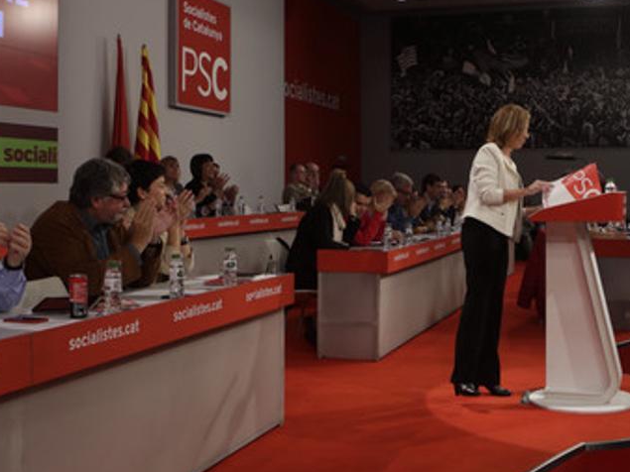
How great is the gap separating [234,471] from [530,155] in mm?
11515

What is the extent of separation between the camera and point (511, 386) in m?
4.55

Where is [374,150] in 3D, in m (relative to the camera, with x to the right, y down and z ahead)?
(1.01, -1.44, 14.62)

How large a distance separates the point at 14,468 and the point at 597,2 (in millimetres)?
12753

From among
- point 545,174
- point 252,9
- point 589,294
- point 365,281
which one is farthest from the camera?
point 545,174

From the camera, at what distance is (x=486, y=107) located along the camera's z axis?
13765mm

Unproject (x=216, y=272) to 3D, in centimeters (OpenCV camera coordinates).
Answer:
(-75, 27, 686)

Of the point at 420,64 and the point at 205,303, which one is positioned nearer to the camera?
the point at 205,303

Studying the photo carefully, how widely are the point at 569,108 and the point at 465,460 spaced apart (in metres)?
11.0

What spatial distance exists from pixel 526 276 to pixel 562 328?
10.3ft

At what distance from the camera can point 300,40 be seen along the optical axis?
11916 millimetres

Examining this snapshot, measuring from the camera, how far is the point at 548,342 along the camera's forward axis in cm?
407

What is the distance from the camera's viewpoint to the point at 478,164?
404 cm

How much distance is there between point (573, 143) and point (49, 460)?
12.3 m

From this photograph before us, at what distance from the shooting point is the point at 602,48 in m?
13.2

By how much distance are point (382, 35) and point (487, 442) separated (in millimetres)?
11676

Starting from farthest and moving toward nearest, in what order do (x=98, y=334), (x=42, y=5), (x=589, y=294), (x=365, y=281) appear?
1. (x=42, y=5)
2. (x=365, y=281)
3. (x=589, y=294)
4. (x=98, y=334)

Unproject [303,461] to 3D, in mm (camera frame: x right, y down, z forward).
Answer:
(-40, 847, 3374)

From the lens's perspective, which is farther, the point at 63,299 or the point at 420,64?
the point at 420,64

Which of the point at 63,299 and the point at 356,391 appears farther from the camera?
the point at 356,391

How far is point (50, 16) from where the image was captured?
6339 millimetres

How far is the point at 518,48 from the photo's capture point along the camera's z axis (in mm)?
13614

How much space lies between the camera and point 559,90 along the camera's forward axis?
1344 centimetres
